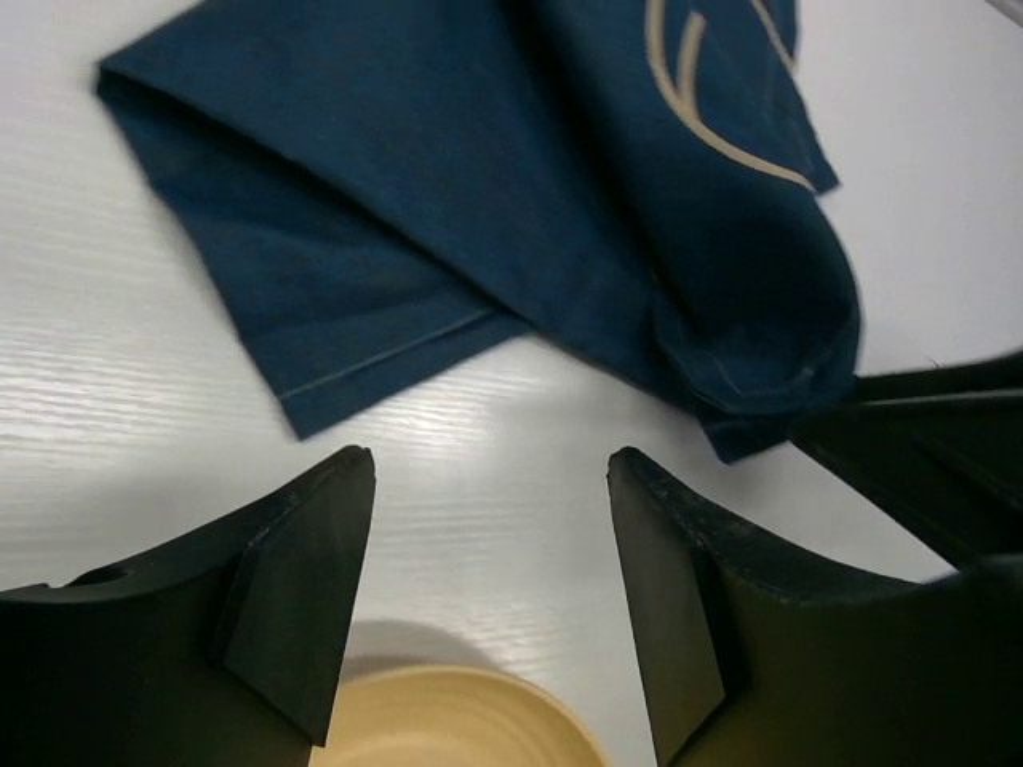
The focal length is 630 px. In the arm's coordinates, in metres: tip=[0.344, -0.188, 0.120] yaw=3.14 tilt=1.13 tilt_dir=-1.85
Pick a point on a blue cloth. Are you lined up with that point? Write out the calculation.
Blue cloth: pixel (409, 184)
Where the gripper would land if lowered vertically: (365, 476)
Error right in the picture ≈ 0.011 m
Error up in the picture ≈ 0.117 m
Picture right, in the arm's axes = (cos(yaw), sin(yaw)) = (cos(3.14), sin(3.14)) = (-1.000, 0.002)
Picture up, in the arm's axes = (-sin(yaw), cos(yaw)) = (-0.002, -1.000)
Move = error right × picture right + error up × picture up = 0.011 × (-1.000, 0.002) + 0.117 × (-0.002, -1.000) = (-0.011, -0.117) m
Goal = tip + move = (0.344, -0.188) + (-0.011, -0.117) = (0.333, -0.305) m
Distance to move = √((-0.011)² + (-0.117)²) = 0.118 m
Lined up (within 0.02 m)? 0.118 ≥ 0.02, so no
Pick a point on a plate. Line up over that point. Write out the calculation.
Plate: pixel (421, 715)
Where the gripper would land if lowered vertically: (365, 476)
Error right in the picture ≈ 0.023 m
Error up in the picture ≈ -0.090 m
Picture right, in the arm's axes = (cos(yaw), sin(yaw)) = (cos(3.14), sin(3.14)) = (-1.000, 0.002)
Picture up, in the arm's axes = (-sin(yaw), cos(yaw)) = (-0.002, -1.000)
Move = error right × picture right + error up × picture up = 0.023 × (-1.000, 0.002) + (-0.090) × (-0.002, -1.000) = (-0.023, 0.090) m
Goal = tip + move = (0.344, -0.188) + (-0.023, 0.090) = (0.321, -0.098) m
Distance to move = √((-0.023)² + 0.090²) = 0.093 m
Lined up before the move (within 0.02 m)? 0.093 ≥ 0.02, so no
